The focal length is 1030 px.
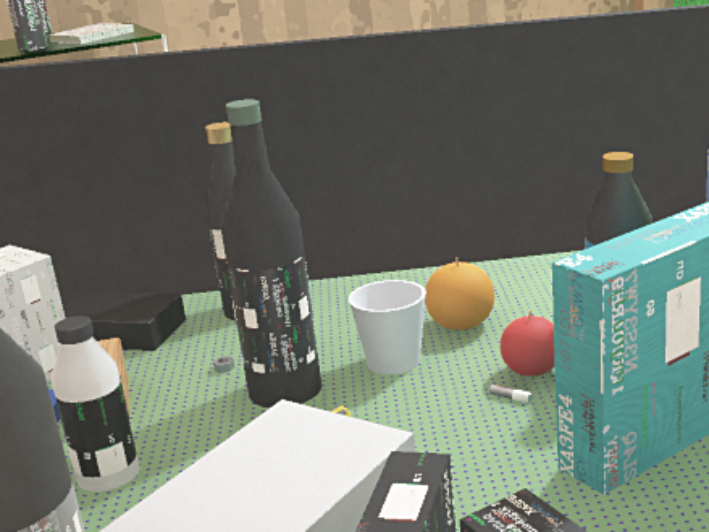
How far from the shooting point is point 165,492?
31.21 inches

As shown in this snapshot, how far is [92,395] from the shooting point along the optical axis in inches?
35.91

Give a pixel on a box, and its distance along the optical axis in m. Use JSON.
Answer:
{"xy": [680, 329], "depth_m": 0.845}

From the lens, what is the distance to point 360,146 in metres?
1.48

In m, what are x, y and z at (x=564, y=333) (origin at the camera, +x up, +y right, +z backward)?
(-0.055, 0.171, -0.830)

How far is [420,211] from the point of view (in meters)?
1.52

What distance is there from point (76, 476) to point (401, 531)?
0.48m

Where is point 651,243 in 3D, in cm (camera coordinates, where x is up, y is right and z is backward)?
(1.9, 24.4, -83.2)

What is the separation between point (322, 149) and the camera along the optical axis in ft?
4.87

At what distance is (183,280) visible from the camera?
1.55m

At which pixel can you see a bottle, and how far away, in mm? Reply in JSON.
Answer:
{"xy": [92, 409], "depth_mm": 916}

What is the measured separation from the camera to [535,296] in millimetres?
1234

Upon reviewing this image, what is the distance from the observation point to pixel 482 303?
1.14m
